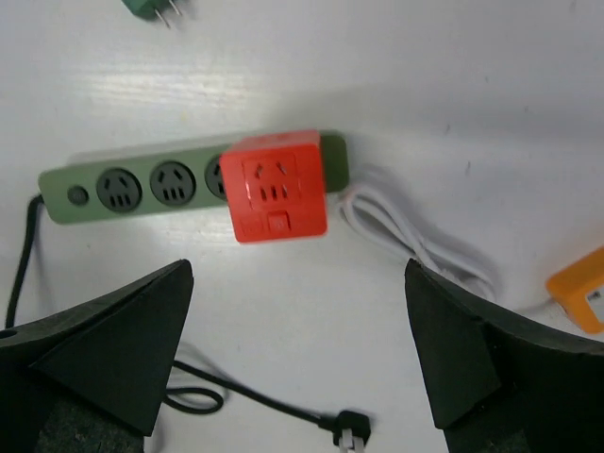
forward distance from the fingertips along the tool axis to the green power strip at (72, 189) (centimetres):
12.6
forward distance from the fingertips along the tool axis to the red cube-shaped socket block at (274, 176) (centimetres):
8.0
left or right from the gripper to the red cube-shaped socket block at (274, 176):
left
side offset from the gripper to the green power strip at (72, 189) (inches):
7.3 to the left
